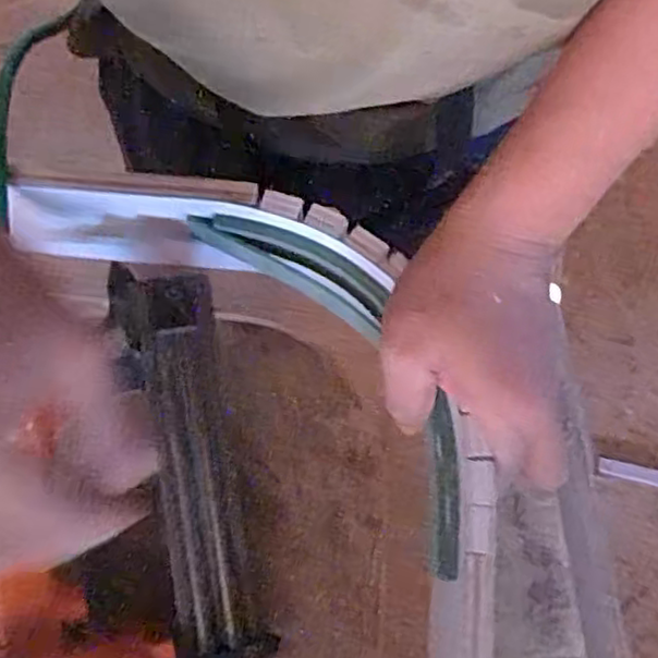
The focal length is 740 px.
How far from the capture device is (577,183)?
1.053 ft

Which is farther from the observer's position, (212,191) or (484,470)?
(212,191)

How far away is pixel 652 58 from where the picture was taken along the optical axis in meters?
0.300

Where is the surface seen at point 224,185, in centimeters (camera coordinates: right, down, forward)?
(-5.5, -7.6, 39.1)

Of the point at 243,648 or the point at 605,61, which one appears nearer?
the point at 605,61

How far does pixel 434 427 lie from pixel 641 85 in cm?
17.5

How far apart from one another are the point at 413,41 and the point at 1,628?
1.073ft

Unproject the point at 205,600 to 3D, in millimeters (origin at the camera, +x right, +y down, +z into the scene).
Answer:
(-65, 142, 379)

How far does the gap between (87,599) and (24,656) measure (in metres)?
0.037

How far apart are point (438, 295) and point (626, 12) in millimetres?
134

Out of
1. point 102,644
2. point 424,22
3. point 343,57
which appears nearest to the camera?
point 424,22

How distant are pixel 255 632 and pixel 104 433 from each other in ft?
0.574

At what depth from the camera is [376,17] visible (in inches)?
11.13

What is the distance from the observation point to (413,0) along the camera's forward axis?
10.59 inches

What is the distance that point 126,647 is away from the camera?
1.186 feet

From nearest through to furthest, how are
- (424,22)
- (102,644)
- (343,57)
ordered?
(424,22) → (343,57) → (102,644)

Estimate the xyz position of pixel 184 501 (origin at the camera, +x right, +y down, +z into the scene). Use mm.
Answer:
(-76, 92, 384)

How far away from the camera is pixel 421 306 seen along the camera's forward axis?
0.335 m

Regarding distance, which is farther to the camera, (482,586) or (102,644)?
(102,644)

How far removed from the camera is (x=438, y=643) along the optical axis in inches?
15.46

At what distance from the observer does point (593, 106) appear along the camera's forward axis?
0.311 meters

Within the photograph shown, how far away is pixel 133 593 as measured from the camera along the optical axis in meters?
0.371

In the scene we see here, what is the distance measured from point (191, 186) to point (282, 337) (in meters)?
0.112
